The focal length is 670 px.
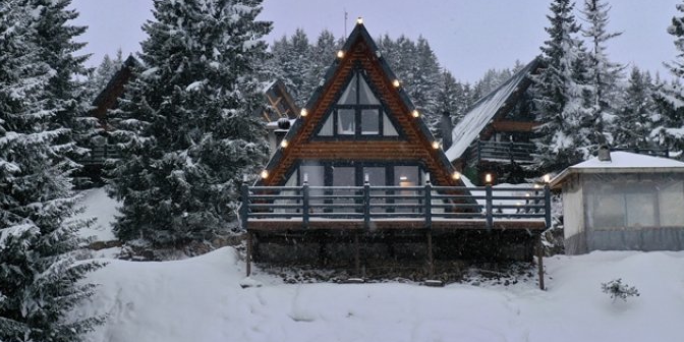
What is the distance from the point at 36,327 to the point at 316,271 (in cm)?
941

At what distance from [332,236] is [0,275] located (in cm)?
1094

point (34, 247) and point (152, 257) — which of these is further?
point (152, 257)

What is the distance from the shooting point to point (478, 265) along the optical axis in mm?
22956

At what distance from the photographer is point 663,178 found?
25.5m

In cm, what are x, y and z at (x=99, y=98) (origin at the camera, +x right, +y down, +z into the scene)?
(-1397, -420, 3835)

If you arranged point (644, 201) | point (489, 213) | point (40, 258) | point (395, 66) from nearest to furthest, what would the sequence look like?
1. point (40, 258)
2. point (489, 213)
3. point (644, 201)
4. point (395, 66)

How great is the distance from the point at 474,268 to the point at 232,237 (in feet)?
34.8

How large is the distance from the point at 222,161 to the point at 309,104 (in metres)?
6.01

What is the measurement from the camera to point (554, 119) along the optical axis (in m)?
35.1

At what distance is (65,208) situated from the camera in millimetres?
15451

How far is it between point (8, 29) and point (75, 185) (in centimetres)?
2341

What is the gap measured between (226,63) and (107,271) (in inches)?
473

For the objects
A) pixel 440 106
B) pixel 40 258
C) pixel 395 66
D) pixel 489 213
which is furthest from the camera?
pixel 395 66

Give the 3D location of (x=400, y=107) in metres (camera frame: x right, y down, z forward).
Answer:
(2.18, -2.38, 25.05)

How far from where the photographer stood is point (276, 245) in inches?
912

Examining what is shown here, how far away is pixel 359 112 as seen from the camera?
2539 centimetres

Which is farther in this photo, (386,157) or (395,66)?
(395,66)

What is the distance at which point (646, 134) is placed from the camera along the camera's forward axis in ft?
138

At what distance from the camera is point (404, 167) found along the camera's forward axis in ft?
82.9

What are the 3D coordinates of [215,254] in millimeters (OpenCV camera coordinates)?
(-4382, 2893, 23198)

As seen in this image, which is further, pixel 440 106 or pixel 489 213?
pixel 440 106

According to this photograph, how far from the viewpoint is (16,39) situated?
15.4 metres
